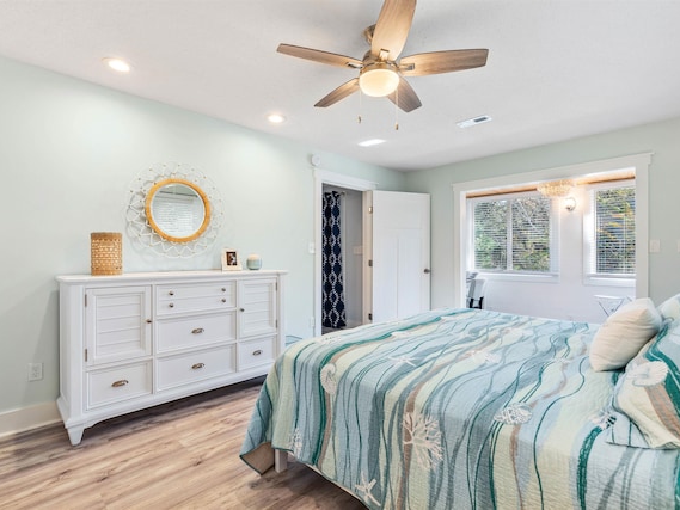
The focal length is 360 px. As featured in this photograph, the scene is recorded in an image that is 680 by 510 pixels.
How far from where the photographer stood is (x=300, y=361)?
172 centimetres

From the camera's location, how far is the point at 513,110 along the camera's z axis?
2.95m

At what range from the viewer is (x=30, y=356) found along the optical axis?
2.33m

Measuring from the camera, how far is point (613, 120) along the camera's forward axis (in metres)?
3.15

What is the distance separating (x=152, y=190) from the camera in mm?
2778

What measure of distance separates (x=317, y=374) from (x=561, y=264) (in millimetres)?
5190

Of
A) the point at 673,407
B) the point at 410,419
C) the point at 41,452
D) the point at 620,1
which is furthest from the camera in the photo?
the point at 41,452

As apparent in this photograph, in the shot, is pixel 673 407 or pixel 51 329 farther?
pixel 51 329

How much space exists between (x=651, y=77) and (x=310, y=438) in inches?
122

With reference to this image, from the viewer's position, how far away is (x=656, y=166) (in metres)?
3.23

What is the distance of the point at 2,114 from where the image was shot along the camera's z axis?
2228 millimetres

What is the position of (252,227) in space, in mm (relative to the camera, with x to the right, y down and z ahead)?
(-846, -266, 3449)

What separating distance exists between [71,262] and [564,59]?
11.4 ft

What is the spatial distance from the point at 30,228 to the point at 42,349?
0.80 metres

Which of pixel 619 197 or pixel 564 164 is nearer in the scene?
pixel 564 164

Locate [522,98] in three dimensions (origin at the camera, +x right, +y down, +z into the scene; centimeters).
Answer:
(140, -120, 272)

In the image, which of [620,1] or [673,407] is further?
[620,1]

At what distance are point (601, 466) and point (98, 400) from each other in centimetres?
253

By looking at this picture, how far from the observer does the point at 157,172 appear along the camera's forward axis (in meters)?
2.86

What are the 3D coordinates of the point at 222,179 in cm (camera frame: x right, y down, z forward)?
(-107, -69, 324)

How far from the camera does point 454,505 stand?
1.11 m

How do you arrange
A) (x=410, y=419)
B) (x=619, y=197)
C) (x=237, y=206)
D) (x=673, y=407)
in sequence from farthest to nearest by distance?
(x=619, y=197), (x=237, y=206), (x=410, y=419), (x=673, y=407)

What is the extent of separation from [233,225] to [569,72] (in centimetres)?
283
